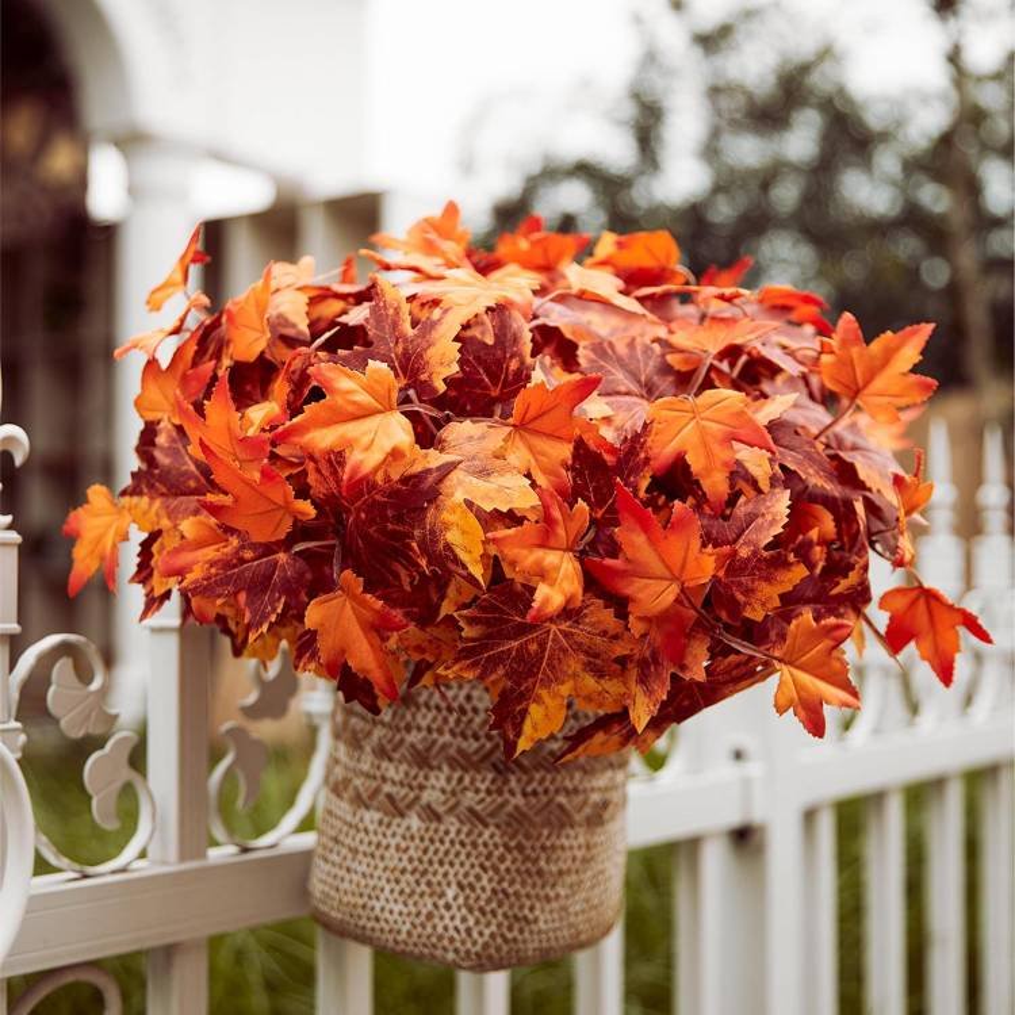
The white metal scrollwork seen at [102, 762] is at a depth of 137.6 cm.
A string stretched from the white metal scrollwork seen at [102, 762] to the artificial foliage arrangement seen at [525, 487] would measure 47.6 cm.
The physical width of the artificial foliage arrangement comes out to 48.8 cm.
